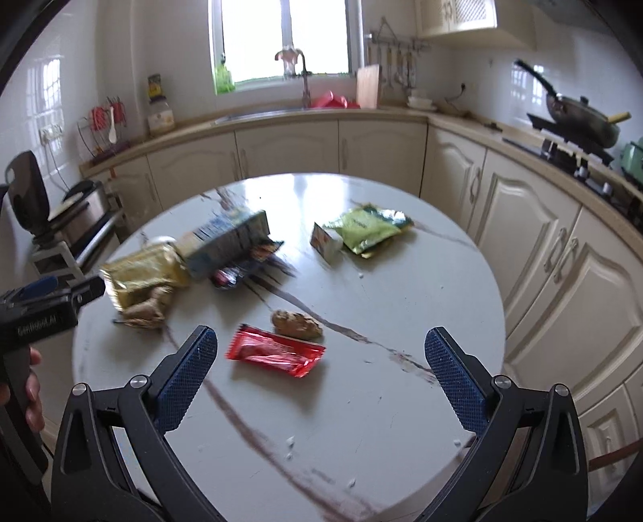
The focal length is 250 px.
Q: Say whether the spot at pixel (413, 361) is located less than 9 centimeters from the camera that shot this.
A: No.
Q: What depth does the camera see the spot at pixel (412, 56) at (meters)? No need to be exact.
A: 1.10 meters.
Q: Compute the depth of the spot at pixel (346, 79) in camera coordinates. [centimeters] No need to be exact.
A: 116 centimeters.
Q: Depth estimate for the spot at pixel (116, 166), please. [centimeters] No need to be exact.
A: 75 centimeters.
